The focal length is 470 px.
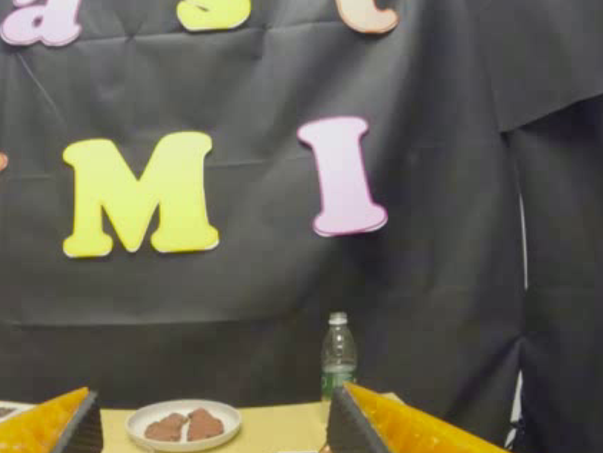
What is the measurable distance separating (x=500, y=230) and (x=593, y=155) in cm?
34.1

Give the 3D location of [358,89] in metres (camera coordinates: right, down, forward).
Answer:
(0.152, -0.377, 1.090)

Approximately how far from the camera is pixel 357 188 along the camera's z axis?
105.7cm

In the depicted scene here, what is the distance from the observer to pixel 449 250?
3.544 ft

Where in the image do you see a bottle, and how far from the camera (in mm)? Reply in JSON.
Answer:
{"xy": [338, 359], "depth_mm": 778}

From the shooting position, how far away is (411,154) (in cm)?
110.6

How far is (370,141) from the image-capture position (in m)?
1.068

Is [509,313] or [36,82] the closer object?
[36,82]

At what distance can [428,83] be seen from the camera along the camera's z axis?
3.660ft

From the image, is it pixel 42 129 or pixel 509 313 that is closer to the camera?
pixel 42 129

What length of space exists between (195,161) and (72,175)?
0.966 ft

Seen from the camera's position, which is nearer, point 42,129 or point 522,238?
point 42,129

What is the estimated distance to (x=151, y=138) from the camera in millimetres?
1017

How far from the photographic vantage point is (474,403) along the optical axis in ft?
3.438

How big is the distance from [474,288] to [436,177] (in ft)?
1.049

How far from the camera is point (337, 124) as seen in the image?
107.0cm

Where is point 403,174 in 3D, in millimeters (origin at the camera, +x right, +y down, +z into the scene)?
(251, -140, 1098)

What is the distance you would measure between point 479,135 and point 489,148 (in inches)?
1.77
